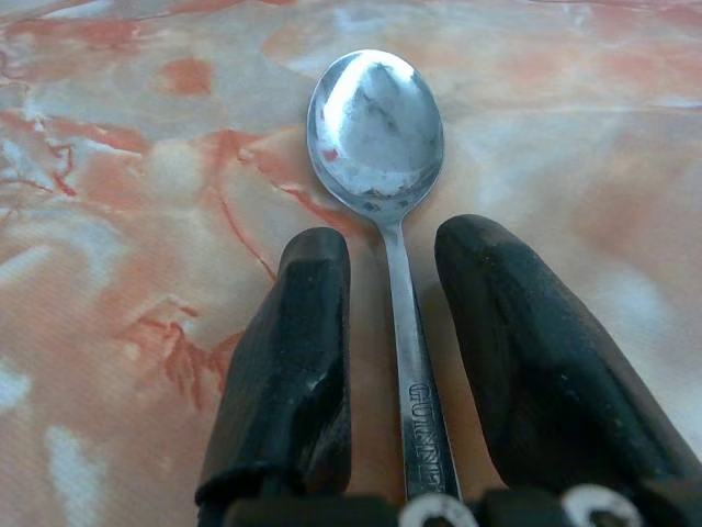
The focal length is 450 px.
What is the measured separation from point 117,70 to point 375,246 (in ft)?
0.426

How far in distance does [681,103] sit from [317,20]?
0.141m

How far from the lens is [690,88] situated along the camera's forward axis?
0.498ft

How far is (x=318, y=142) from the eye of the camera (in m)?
0.135

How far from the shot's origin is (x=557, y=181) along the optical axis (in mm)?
127

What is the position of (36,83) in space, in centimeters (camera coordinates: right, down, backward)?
(-11.8, -6.6, -16.3)

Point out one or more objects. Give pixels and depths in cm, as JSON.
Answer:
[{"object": "spoon", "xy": [378, 126], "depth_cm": 13.3}]

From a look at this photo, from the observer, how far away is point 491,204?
0.401ft

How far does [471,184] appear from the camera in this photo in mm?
127

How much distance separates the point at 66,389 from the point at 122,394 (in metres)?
0.013

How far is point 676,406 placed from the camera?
8.8 centimetres

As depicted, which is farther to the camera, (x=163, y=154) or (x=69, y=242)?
(x=163, y=154)

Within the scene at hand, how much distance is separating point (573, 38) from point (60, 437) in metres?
0.211

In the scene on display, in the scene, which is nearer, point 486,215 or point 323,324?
point 323,324

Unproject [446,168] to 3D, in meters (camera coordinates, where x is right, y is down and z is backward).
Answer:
(0.029, -0.027, -0.132)

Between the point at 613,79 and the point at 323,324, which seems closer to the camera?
the point at 323,324

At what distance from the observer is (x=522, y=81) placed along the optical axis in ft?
0.518

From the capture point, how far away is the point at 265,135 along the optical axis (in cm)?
14.3
